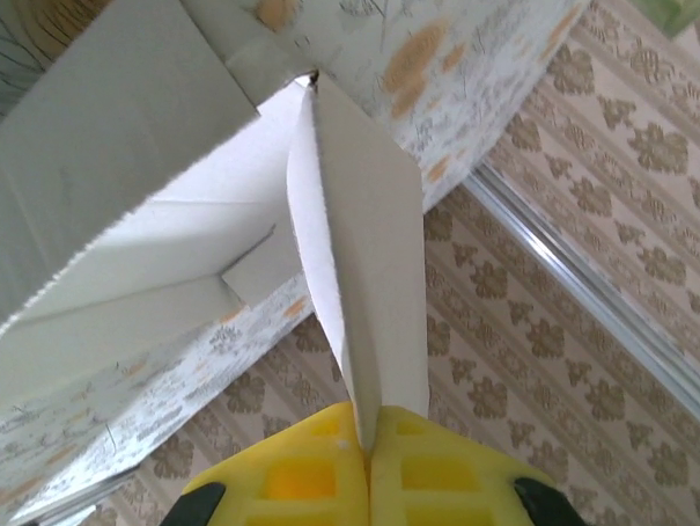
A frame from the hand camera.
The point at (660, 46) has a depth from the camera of 42.0 centimeters.
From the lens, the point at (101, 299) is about 19.0 centimeters away.
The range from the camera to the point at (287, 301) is 50.5 centimeters.
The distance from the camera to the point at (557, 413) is 71.3 centimeters.
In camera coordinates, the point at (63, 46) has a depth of 10.4 centimeters.
